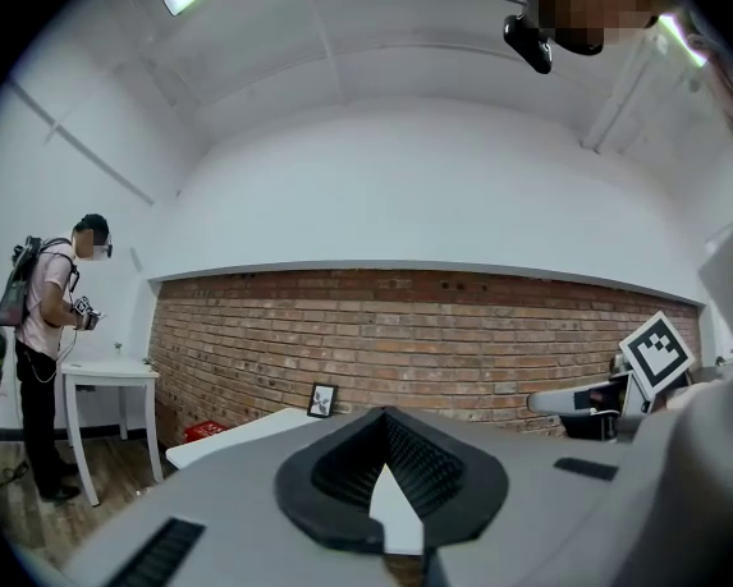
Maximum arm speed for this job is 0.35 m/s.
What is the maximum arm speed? 0.35 m/s
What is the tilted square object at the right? A black-and-white marker board
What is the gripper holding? The gripper does not appear to be holding anything.
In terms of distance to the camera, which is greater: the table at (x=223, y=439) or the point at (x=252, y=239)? The point at (x=252, y=239).
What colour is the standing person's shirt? Light pink
